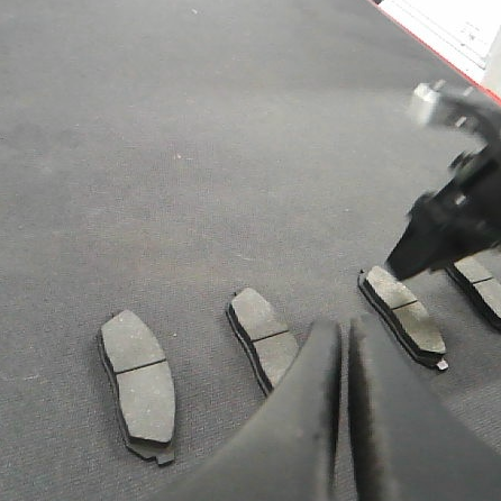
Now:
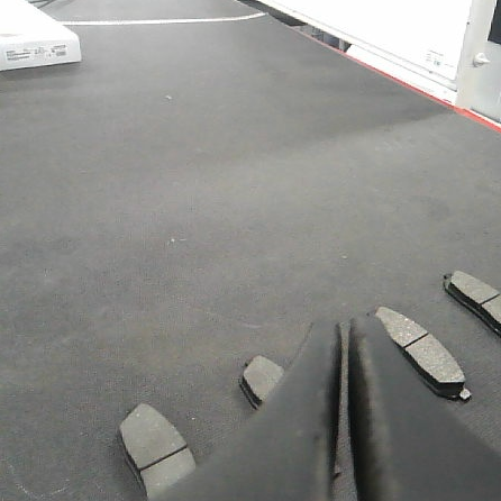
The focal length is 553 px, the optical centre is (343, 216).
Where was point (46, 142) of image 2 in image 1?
[63, 29]
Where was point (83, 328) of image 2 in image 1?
[77, 224]
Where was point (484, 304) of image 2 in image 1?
[476, 284]
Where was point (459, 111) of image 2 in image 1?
[483, 91]
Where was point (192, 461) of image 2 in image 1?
[169, 375]
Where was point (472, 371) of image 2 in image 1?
[453, 344]
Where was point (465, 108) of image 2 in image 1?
[489, 89]
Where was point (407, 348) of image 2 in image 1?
[394, 311]
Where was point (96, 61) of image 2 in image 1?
out of view
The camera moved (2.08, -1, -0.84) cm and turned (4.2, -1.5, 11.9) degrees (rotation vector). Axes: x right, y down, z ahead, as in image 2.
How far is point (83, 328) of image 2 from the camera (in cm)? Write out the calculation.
In image 1: (77, 224)
Lens distortion: small
Corrected for the turn = (77, 224) rotated by (-4.2, 1.5, -11.9) degrees = (104, 317)
Shift in x = 104 - 83 = 21 px
Pixels from centre = 104 - 343 = -239 px
Depth = (focal length · move right - pixels from centre · move ahead) / shift = (553 · 2.08 - (-239) · (-0.84)) / 21 = (1150.24 - 200.76) / 21 = 949.48 / 21 = 45.2 cm
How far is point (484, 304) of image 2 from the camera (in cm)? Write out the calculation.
In image 1: (476, 284)
Lens distortion: small
Corrected for the turn = (476, 284) rotated by (-4.2, 1.5, -11.9) degrees = (508, 295)
Shift in x = 508 - 484 = 24 px
Pixels from centre = 508 - 343 = 165 px
Depth = (focal length · move right - pixels from centre · move ahead) / shift = (553 · 2.08 - 165 · (-0.84)) / 24 = (1150.24 - (-138.6)) / 24 = 1288.84 / 24 = 53.7 cm
